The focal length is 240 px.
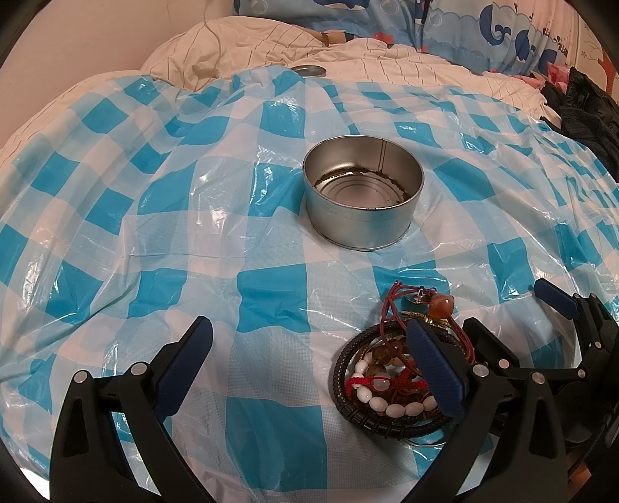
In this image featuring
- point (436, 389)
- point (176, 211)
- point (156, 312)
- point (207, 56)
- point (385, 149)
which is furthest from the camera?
point (207, 56)

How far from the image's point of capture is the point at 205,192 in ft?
0.628

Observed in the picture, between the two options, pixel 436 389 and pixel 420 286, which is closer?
pixel 436 389

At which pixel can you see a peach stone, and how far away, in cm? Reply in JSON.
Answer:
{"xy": [441, 303], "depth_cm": 13.6}

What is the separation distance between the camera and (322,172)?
220 millimetres

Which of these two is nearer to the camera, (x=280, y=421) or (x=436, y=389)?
(x=436, y=389)

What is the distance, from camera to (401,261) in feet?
0.600

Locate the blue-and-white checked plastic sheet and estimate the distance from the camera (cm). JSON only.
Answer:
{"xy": [184, 216], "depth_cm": 18.6}

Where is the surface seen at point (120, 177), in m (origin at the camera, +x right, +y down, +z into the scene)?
(-0.235, -0.092, 0.219)

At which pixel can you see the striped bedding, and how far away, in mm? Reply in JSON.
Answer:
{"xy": [270, 48], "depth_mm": 593}

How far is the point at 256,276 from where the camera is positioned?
181mm

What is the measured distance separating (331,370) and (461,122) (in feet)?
1.393

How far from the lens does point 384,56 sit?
1.939 feet

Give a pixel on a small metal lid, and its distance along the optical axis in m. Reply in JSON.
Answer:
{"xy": [308, 70], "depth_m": 0.516}

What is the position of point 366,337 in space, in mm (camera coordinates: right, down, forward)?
(35, 52, 136)

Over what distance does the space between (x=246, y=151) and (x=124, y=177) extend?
0.172 metres

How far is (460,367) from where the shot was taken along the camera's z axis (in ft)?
0.215

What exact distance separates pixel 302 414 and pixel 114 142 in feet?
1.164

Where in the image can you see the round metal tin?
[361, 202]

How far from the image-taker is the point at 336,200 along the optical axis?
0.219 metres

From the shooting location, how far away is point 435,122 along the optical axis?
0.295 m

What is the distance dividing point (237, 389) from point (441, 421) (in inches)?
4.49
